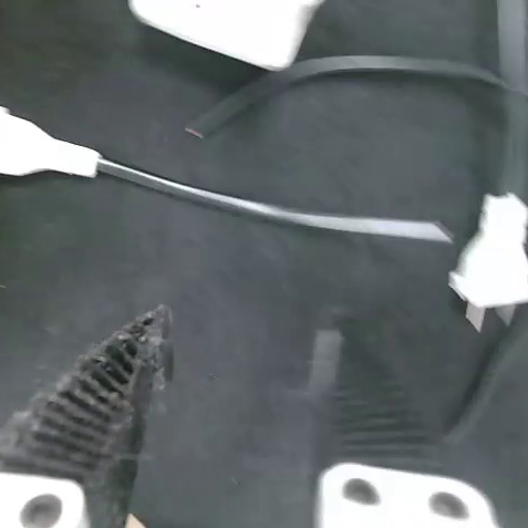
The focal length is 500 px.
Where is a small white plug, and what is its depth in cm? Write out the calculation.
Position in the image: (10, 146)
Edges: (14, 116), (14, 175)
Apparent size = 175 - 116 = 59 px
Real size ≈ 2.1 cm
Distance = focal length · real size / apparent size = 500 · 2.1 / 59 = 17.8 cm
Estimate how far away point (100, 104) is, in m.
0.179
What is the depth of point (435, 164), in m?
0.190
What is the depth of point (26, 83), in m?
0.177
